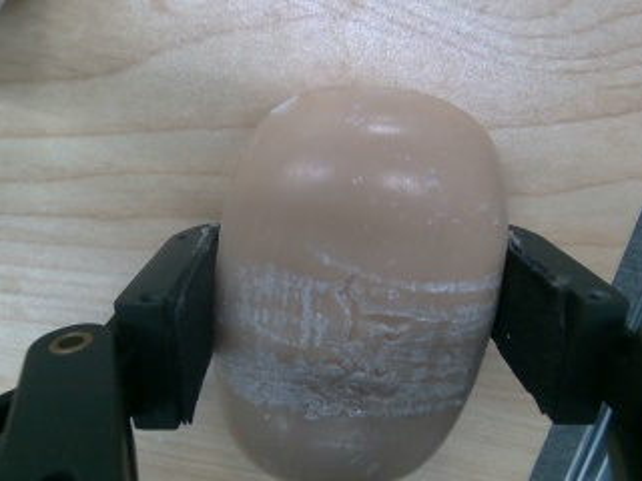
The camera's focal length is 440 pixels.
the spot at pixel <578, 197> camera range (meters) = 0.104
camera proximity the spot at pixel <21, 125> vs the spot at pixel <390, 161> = spot at pixel <390, 161>
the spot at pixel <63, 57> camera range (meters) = 0.094
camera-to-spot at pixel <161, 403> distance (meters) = 0.071
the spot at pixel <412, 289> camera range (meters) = 0.074
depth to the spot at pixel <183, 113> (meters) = 0.097
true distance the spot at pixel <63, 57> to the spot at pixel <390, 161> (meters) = 0.075
